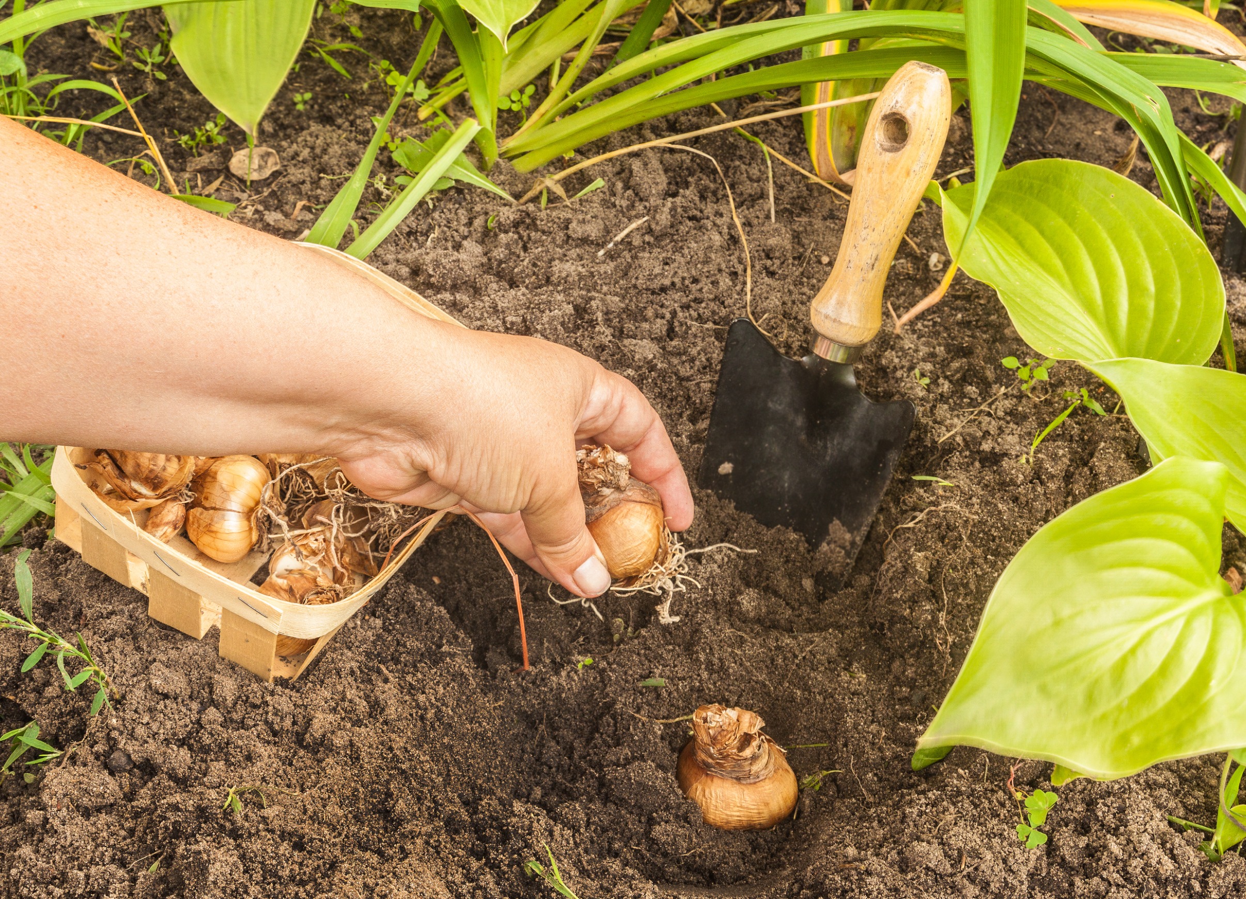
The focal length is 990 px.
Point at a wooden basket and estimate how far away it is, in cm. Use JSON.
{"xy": [202, 576], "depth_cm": 37.8}
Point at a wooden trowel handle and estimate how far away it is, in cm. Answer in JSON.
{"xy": [882, 204], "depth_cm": 39.4}
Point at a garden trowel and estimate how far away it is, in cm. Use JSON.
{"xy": [815, 395], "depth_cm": 47.2}
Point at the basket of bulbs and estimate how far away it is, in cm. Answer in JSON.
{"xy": [239, 536], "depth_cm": 41.4}
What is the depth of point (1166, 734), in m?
0.29
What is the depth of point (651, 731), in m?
0.41
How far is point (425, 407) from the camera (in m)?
0.32
